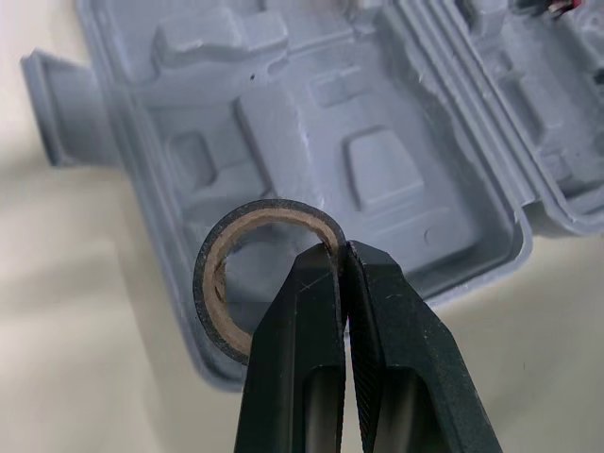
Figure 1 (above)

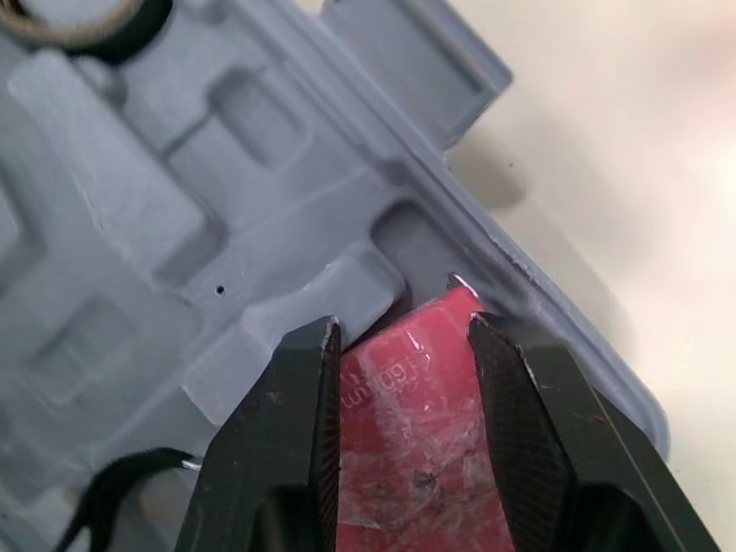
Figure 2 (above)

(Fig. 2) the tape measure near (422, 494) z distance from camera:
3.6 inches.
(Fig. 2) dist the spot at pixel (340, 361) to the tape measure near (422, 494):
1.1 inches.
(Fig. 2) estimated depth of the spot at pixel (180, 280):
4.3 inches.
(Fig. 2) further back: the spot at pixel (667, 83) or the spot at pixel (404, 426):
The spot at pixel (667, 83).
